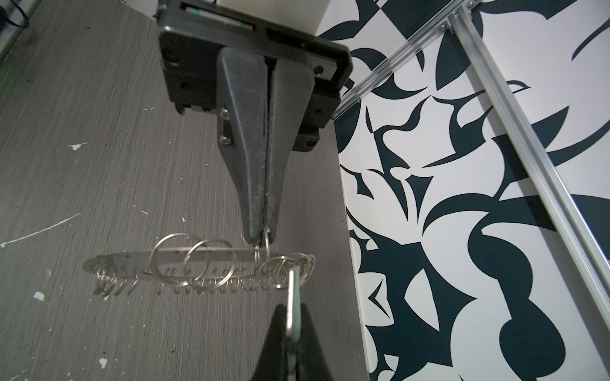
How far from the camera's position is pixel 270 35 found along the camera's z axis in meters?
0.111

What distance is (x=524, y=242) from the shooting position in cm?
37.6

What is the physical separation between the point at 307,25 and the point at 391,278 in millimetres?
578

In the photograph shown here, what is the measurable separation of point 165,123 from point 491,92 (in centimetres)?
64.6

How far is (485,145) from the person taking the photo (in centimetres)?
44.5

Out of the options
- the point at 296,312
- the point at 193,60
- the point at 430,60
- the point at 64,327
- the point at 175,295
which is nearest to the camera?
the point at 296,312

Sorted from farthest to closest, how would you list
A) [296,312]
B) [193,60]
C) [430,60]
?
[430,60], [193,60], [296,312]

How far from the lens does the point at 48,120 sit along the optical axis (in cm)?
30.9

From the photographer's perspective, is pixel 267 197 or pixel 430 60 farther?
pixel 430 60

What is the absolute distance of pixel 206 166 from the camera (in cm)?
43.1

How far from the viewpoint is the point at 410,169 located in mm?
560

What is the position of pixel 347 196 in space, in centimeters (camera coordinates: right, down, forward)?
(18.6, 1.1, 71.0)

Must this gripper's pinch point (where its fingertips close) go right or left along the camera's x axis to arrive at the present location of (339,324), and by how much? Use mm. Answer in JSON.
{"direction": "right", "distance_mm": 116}

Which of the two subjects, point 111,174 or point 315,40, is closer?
point 315,40

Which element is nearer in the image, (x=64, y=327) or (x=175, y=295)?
(x=64, y=327)

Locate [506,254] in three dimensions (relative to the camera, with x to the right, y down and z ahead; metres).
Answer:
(0.397, 0.107, 0.391)

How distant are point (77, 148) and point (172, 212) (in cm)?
15.7

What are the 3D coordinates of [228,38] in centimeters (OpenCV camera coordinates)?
(-2.9, -6.7, 9.9)

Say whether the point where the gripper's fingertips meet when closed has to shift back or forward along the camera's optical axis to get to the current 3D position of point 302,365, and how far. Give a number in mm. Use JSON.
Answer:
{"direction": "back", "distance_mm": 32}

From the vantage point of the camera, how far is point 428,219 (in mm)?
507

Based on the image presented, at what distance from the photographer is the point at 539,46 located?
403 millimetres

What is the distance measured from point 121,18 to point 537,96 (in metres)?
0.811

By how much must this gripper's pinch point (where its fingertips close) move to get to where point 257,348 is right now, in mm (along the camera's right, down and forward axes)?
(-58, 209, 285)

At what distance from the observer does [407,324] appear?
0.496 m

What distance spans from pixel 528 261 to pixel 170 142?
672 millimetres

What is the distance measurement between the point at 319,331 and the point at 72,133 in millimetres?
558

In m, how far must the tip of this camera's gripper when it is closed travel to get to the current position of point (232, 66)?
0.106
